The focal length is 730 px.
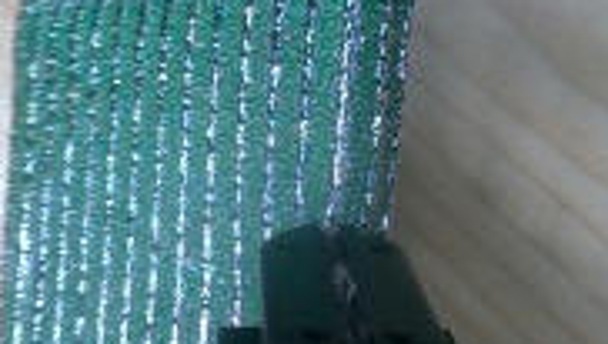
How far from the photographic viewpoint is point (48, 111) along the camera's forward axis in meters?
0.15

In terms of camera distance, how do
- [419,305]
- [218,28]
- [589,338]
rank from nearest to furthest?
[419,305]
[218,28]
[589,338]

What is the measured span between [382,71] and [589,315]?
0.234ft

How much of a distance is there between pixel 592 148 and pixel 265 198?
6.9cm

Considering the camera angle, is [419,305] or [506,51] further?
[506,51]

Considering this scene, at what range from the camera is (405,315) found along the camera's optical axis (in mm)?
83

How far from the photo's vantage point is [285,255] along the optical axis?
0.10 meters

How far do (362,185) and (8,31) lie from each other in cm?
9.8

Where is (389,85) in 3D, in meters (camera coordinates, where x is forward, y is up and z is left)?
(0.112, 0.013, -0.013)

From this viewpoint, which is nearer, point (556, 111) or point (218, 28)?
point (218, 28)

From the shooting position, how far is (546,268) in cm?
14.8

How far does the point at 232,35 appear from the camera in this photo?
0.12 metres

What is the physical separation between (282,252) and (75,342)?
0.06 metres

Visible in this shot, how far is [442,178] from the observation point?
5.97 inches

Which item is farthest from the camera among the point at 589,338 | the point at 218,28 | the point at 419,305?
the point at 589,338

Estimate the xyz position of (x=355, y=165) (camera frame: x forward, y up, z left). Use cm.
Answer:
(11.4, 0.1, -0.8)

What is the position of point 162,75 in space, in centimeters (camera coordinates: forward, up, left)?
(13.2, 1.7, 2.6)

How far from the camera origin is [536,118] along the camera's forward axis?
0.15 metres

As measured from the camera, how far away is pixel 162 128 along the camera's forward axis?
13.2cm

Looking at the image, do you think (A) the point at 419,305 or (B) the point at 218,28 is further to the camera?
(B) the point at 218,28

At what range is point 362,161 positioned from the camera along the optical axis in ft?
0.37

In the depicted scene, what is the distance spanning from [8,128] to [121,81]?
0.04 meters
